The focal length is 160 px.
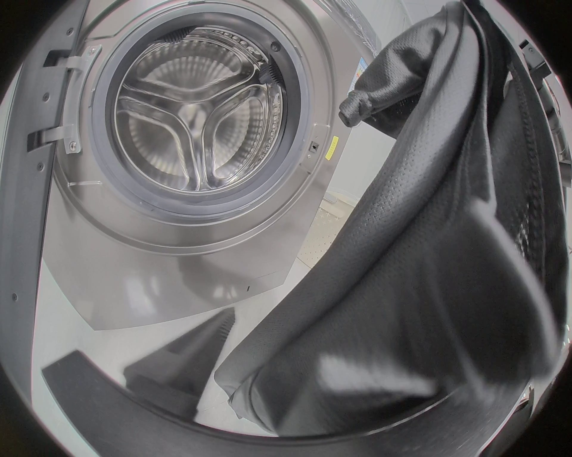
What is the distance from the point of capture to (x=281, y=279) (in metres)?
0.509

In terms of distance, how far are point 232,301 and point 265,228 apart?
245 mm

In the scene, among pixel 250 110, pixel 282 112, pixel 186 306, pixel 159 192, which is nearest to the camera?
pixel 159 192

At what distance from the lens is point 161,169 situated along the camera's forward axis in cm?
35.4

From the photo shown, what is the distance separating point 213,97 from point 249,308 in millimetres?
634

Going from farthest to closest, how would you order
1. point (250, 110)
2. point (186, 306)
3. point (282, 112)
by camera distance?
point (250, 110) → point (186, 306) → point (282, 112)

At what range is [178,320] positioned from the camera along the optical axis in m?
0.314

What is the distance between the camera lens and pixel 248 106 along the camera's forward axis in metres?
0.417

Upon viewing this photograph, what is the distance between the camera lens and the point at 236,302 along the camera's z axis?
0.439 metres

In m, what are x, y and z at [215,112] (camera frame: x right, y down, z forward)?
(-0.202, -0.333, 0.358)

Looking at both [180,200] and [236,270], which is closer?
[180,200]

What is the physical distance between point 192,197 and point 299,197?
22.0 cm

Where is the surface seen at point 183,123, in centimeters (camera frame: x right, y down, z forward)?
(-28.0, -28.6, 32.6)

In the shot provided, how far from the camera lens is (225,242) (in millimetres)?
289

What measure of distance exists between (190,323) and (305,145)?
0.504 meters

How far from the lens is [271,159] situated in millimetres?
300

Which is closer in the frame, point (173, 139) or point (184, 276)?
point (184, 276)

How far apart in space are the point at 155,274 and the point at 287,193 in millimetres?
300

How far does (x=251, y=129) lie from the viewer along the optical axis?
1.541 ft

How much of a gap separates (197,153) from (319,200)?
389 millimetres

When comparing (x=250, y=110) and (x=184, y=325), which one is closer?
(x=184, y=325)

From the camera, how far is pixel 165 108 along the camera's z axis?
27.4 cm

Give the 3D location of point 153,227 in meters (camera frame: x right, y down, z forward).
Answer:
(-0.200, 0.000, 0.191)
